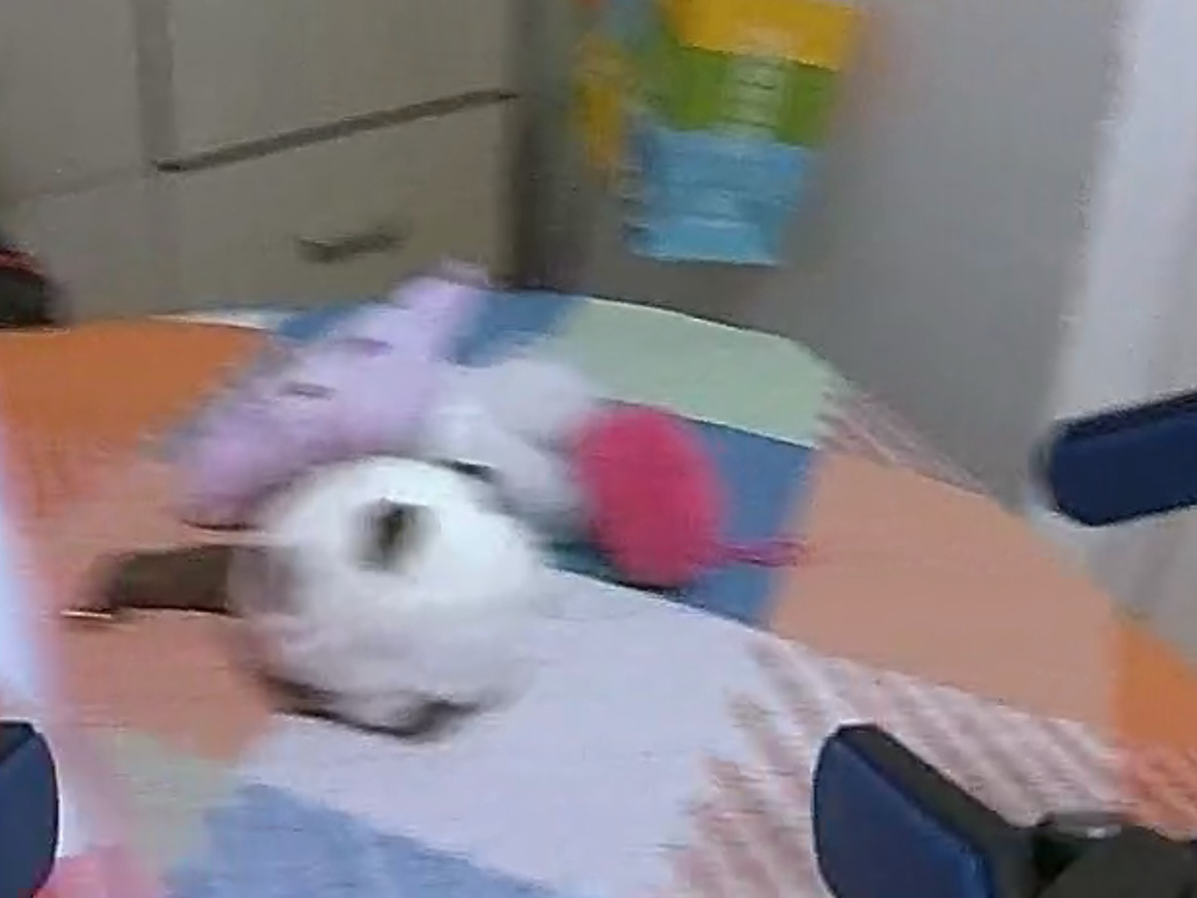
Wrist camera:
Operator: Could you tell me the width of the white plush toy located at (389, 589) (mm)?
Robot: It's about 88 millimetres across.
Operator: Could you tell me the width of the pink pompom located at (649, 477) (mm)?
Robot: It's about 45 millimetres across.
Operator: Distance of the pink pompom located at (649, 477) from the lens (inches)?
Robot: Roughly 18.4 inches from the viewpoint.
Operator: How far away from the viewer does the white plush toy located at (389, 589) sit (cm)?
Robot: About 38.8 centimetres from the camera.
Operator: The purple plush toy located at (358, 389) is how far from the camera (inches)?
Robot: Roughly 18.1 inches.
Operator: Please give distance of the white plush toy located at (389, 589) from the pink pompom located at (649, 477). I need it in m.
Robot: 0.117 metres or so.
